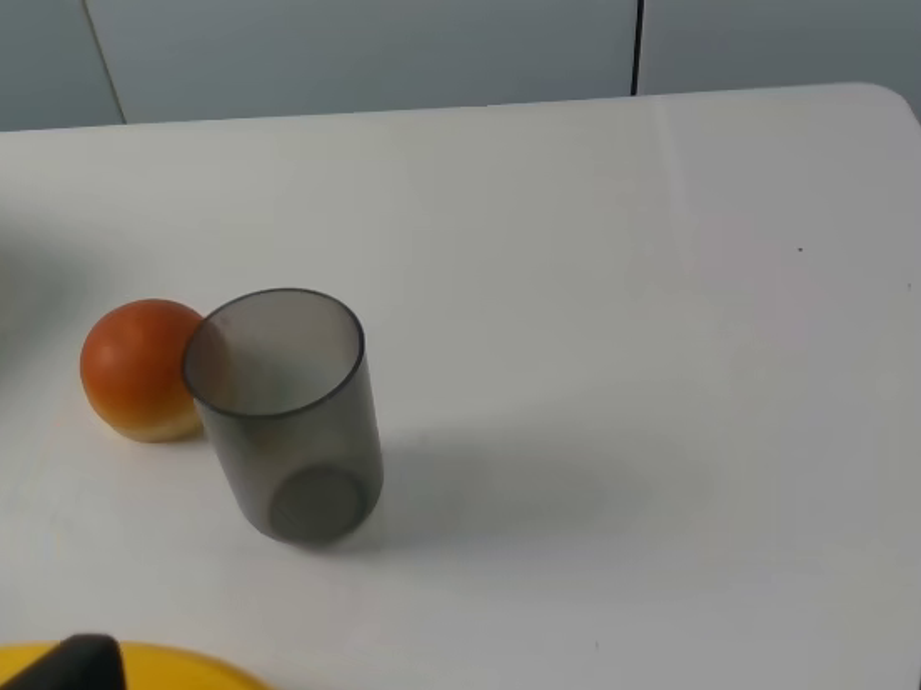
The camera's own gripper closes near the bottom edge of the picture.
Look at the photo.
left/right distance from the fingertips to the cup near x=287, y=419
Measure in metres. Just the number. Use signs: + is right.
-0.075
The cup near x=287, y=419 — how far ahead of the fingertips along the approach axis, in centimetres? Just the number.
23.9
